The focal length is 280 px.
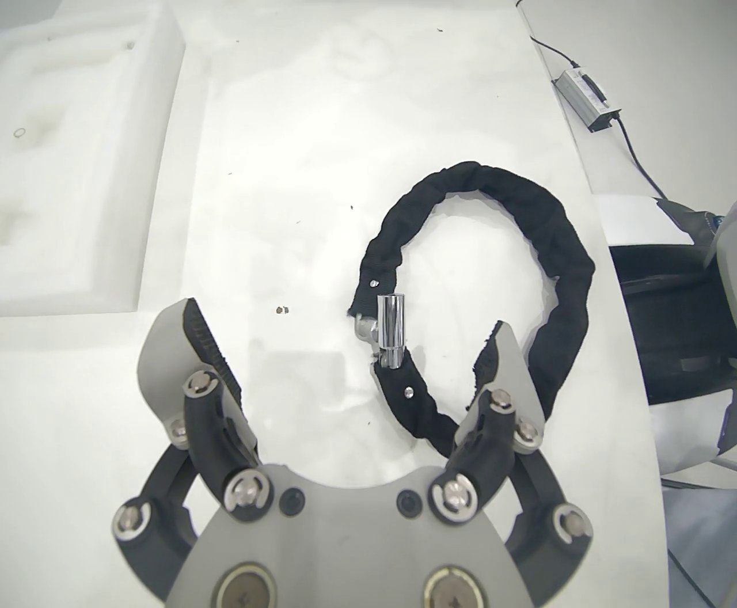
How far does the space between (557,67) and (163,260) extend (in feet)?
5.854

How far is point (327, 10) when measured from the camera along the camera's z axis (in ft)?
0.964

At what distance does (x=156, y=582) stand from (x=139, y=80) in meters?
0.331

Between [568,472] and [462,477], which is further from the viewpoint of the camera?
[568,472]

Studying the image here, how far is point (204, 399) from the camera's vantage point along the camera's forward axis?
0.260 ft

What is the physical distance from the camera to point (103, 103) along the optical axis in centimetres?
21.1

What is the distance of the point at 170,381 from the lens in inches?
3.38

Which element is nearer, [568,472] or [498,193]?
[568,472]

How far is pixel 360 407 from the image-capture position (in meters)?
0.196

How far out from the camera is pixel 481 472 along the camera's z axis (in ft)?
0.218

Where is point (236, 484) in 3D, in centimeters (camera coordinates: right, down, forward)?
(-2.6, 3.9, 5.9)

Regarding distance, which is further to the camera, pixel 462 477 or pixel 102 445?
pixel 102 445

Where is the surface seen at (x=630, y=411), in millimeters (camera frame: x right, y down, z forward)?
(218, 81, 201)

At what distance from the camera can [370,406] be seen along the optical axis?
7.71 inches

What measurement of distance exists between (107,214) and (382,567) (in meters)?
0.252

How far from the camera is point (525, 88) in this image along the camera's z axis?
27.7 centimetres

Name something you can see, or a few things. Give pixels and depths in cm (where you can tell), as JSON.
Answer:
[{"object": "foam tray", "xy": [75, 189], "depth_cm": 18.9}, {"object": "table", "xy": [288, 172], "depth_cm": 23.9}, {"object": "black chain", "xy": [553, 241]}]

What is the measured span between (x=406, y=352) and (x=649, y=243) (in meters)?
0.690
